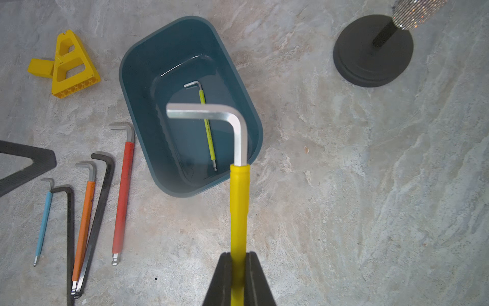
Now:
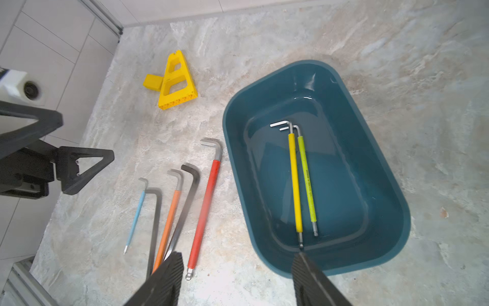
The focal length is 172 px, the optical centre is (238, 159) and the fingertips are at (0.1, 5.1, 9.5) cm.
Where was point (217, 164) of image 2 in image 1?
[130, 146]
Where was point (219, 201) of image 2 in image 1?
[138, 182]
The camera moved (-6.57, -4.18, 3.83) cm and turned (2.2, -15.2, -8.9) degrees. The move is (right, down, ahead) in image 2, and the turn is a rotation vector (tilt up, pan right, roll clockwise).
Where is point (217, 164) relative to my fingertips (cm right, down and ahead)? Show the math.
Match in image 1: (130, 146)
Lens distortion: small
Without the rotation = (130, 146) rotated by (-2.2, 15.2, 8.9) degrees = (188, 142)
Parallax in x = 188 − 217 = -29 px
Pixels from centre = 188 − 238 = -50 px
Depth = (focal length × move right − pixels from centre × move ahead) ÷ parallax = (172 × (-6.57) − (-50) × 3.83) ÷ (-29) = (-1130.04 − (-191.5)) ÷ (-29) = -938.54 ÷ (-29) = 32.4 cm
Right of the camera ≈ -4.0 cm
Down from the camera ≈ 0.8 cm
From the fingertips = (right, down, depth) − fingertips = (-4.0, 0.8, 32.4) − (0.1, 5.1, 9.5) = (-4.1, -4.3, 22.9) cm
Is that point where the fingertips would close? no
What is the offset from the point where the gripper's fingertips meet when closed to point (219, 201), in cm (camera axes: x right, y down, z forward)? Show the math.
Match in image 1: (138, 182)
Lens distortion: small
Without the rotation = (138, 182) rotated by (-2.2, 15.2, 8.9) degrees = (189, 175)
Parallax in x = 189 − 219 = -30 px
Pixels from centre = 189 − 238 = -49 px
Depth = (focal length × move right − pixels from centre × move ahead) ÷ parallax = (172 × (-6.57) − (-49) × 3.83) ÷ (-30) = (-1130.04 − (-187.67)) ÷ (-30) = -942.37 ÷ (-30) = 31.4 cm
Right of the camera ≈ -3.5 cm
Down from the camera ≈ 7.2 cm
From the fingertips = (right, down, depth) − fingertips = (-3.5, 7.2, 31.4) − (0.1, 5.1, 9.5) = (-3.6, 2.1, 21.9) cm
Is that point where the fingertips would close? no
